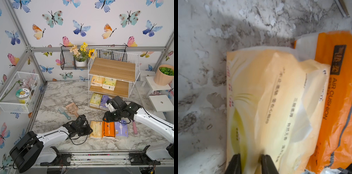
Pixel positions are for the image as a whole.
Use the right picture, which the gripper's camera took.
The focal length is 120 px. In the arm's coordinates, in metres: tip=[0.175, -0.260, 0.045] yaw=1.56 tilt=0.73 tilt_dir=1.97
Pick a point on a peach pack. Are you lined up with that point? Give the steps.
Peach pack: pixel (272, 104)
Going straight down, the gripper lands at: (230, 141)
Offset right in the picture ≈ 0.000 m
Offset up in the picture ≈ 0.048 m
Picture right, in the arm's axes = (cos(yaw), sin(yaw)) = (cos(1.56), sin(1.56)) = (0.011, 1.000)
Picture up, in the arm's axes = (-sin(yaw), cos(yaw)) = (-1.000, 0.011)
Move = offset right × picture right + offset up × picture up = 0.000 × (0.011, 1.000) + 0.048 × (-1.000, 0.011) = (-0.048, 0.001) m
New position = tip + move = (0.175, -0.260) + (-0.048, 0.001) = (0.127, -0.259) m
Length of the move = √((-0.048)² + 0.001²) = 0.048 m
Lined up (within 0.02 m)? 0.048 ≥ 0.02, so no
